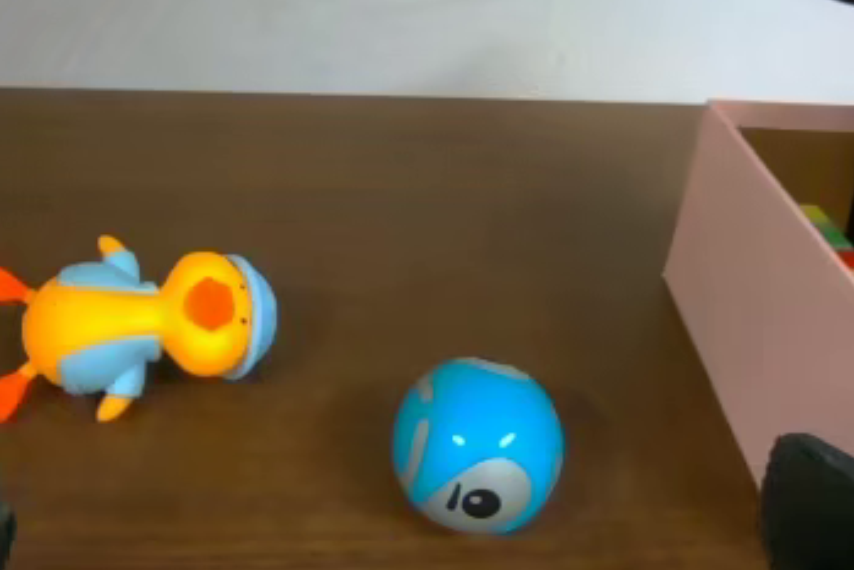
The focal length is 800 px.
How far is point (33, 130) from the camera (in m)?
0.554
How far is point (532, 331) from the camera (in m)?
0.383
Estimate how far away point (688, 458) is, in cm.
31.7
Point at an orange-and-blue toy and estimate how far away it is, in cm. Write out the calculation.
Position in the image: (103, 319)
Edge pixels: (23, 329), (275, 329)
Size in the image = 275 - 23 = 252 px
Actual size: about 10.0 cm
Distance from the camera = focal length * actual size / size in the image = 800 * 10.0 / 252 = 31.7 cm
